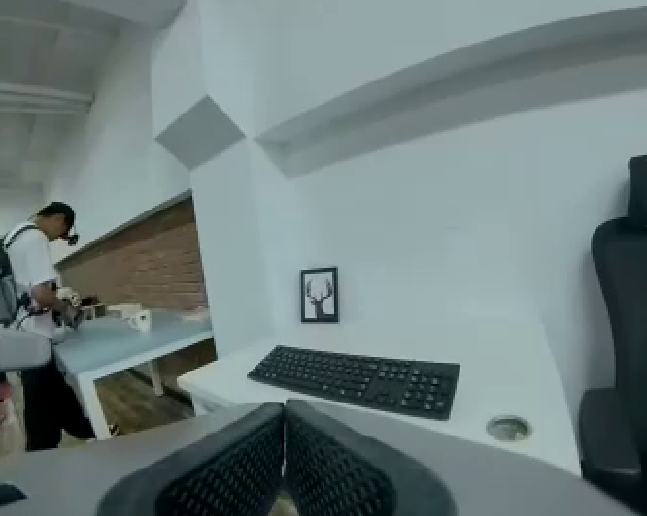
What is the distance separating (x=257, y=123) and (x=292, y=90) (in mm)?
182

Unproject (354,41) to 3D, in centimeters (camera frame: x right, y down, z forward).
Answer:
(10.5, -63.8, 75.5)

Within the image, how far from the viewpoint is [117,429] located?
1501 mm

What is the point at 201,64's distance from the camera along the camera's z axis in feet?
2.846

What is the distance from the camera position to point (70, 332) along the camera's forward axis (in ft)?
4.240

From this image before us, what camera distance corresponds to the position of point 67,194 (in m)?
2.784

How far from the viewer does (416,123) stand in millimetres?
856

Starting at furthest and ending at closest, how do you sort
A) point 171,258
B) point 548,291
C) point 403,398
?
point 171,258
point 548,291
point 403,398

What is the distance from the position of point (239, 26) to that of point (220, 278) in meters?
1.060

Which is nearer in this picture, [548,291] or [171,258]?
[548,291]

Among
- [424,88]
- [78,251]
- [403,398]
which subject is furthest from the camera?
[78,251]

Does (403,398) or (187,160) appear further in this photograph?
(187,160)

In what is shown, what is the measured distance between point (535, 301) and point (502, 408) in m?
0.459

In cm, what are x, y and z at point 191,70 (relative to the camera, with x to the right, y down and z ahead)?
(-46.9, -69.2, 89.7)

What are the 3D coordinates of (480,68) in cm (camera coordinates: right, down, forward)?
(46.8, -54.3, 72.5)

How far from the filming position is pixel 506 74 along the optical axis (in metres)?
0.695

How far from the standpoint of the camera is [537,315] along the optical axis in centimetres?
73.3

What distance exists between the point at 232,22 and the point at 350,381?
4.408 ft

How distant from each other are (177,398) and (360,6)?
2519mm

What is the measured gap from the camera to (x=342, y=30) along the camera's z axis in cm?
76.6

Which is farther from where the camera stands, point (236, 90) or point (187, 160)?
point (187, 160)

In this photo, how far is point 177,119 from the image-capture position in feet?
3.169

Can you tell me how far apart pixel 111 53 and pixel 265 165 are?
7.455ft
